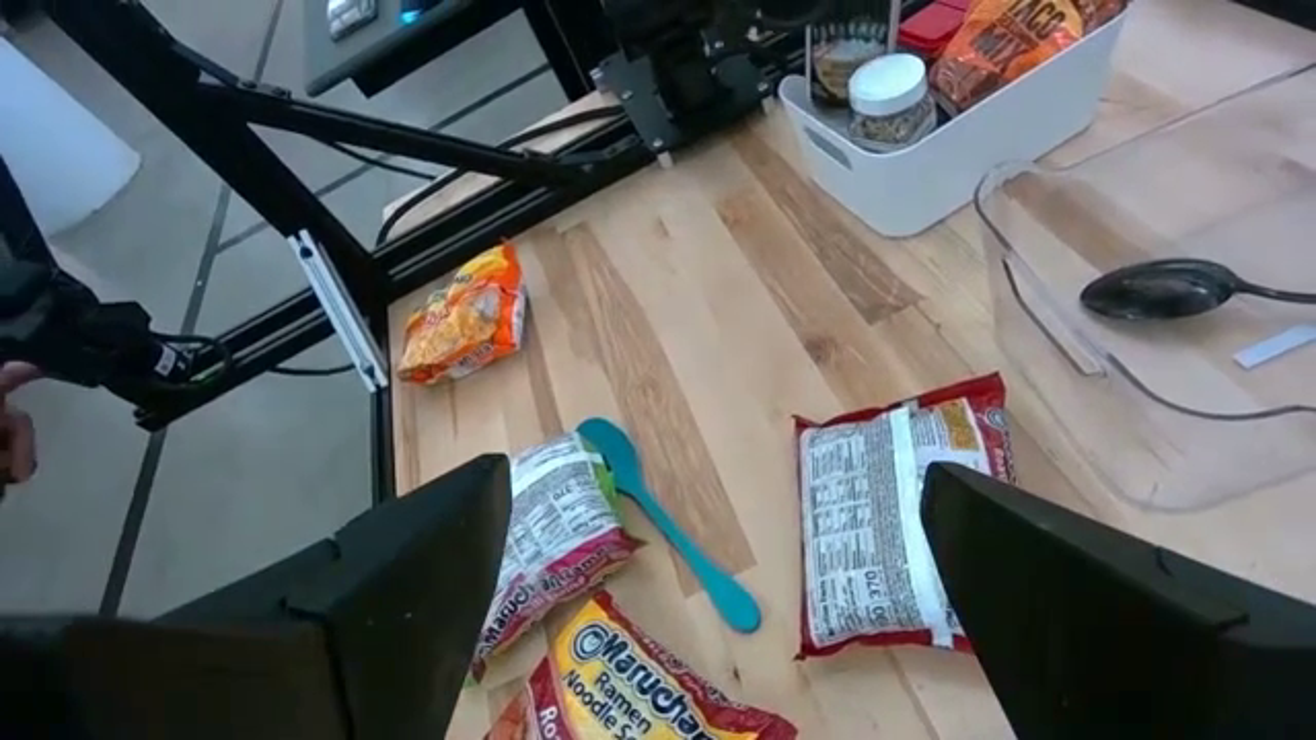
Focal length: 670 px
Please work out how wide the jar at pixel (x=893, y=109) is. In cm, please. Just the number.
5.0
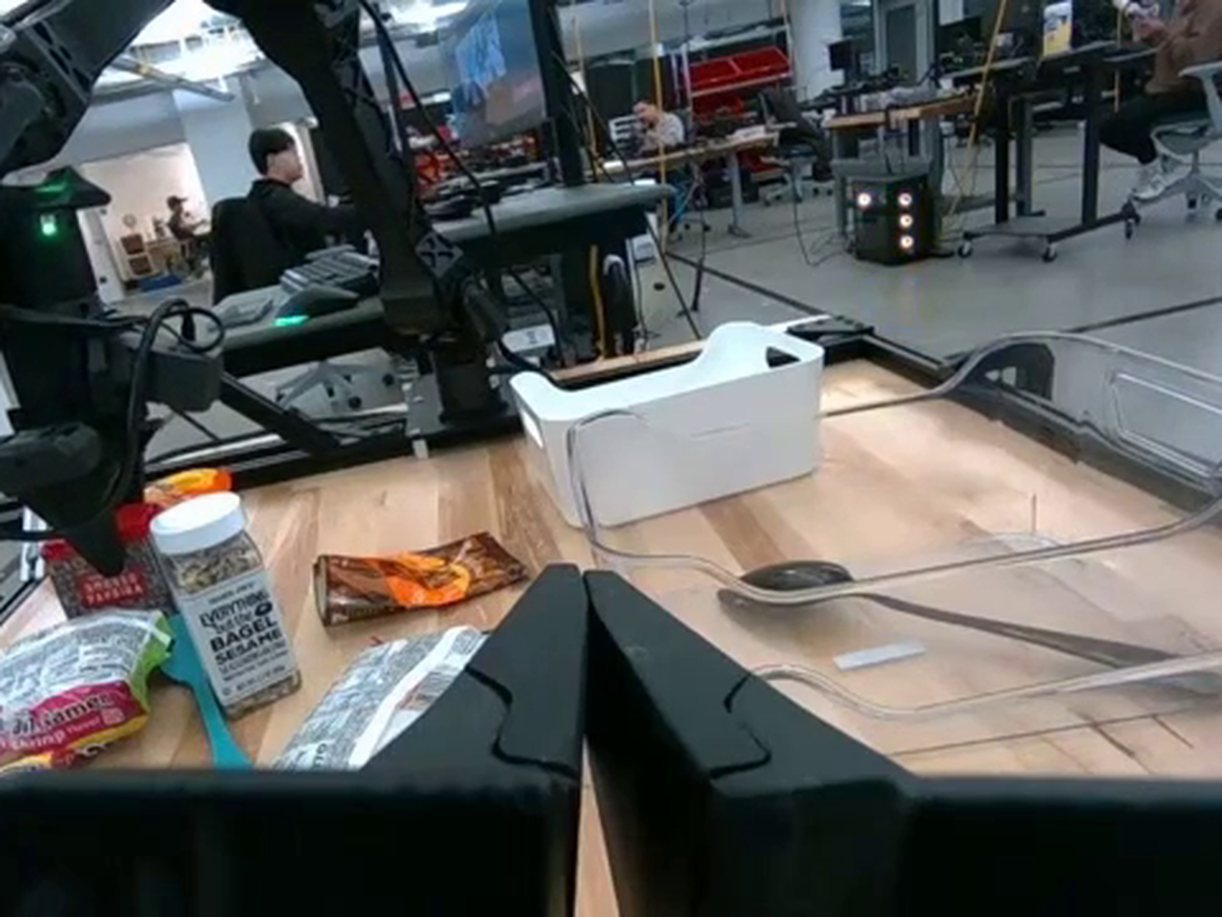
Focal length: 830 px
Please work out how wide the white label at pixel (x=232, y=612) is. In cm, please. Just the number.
4.2
